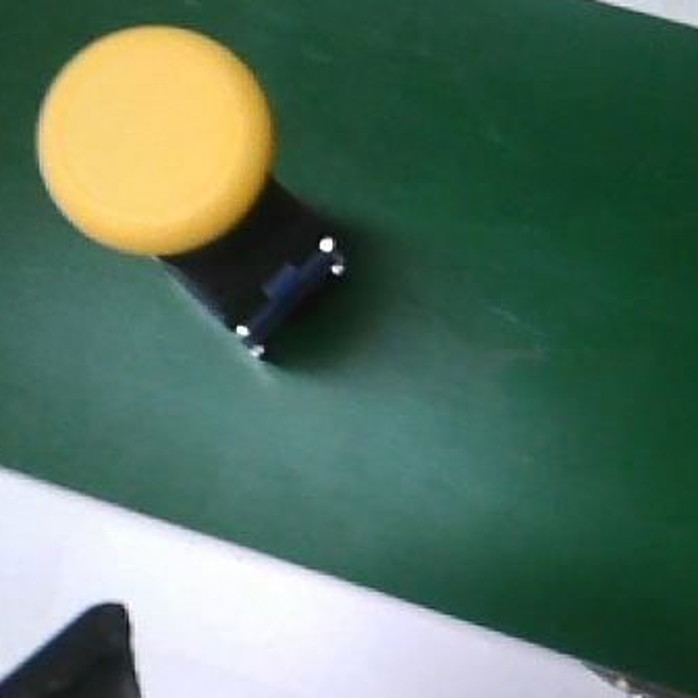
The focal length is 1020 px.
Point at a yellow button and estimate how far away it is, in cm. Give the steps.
Location: (154, 123)
Edges: (38, 140), (271, 140)
Size in pixels = 271 - 38 = 233 px
Actual size ≈ 3.6 cm
Distance from the camera = focal length × actual size / size in pixels = 1020 × 3.6 / 233 = 15.8 cm
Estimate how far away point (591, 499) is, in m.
0.226
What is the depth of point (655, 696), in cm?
22.2
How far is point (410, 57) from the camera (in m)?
0.246
